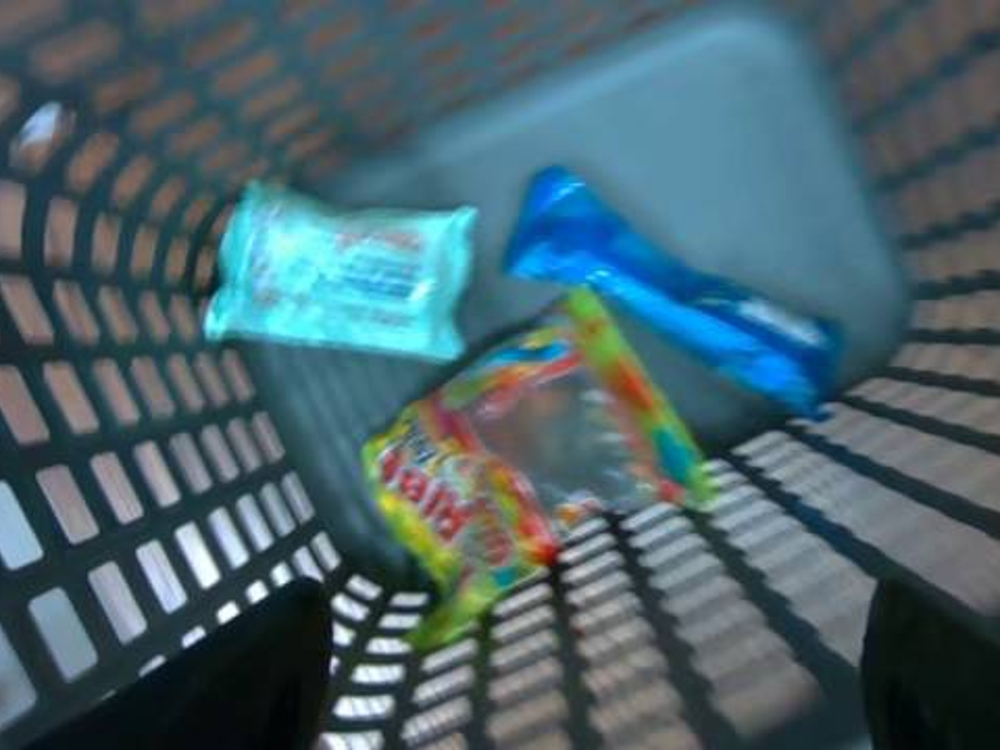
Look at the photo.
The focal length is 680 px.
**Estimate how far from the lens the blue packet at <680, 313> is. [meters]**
0.359

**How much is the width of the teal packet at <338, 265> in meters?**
0.072

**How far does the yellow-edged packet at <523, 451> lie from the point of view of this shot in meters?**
0.350

